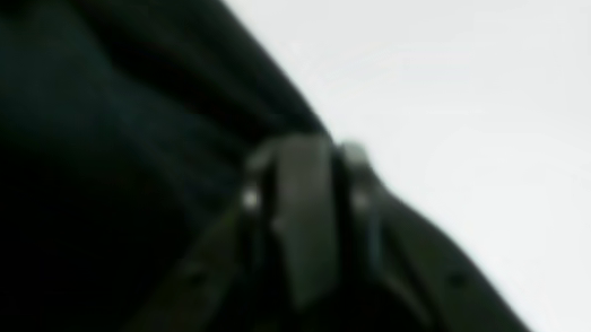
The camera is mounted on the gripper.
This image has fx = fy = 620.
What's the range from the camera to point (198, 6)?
21.6 centimeters.
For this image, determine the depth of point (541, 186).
25.8 centimeters.
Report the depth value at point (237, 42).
21.5 centimeters.
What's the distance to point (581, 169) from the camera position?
26.8 centimeters.
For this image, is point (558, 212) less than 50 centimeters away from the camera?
Yes.
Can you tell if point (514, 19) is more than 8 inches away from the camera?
Yes.
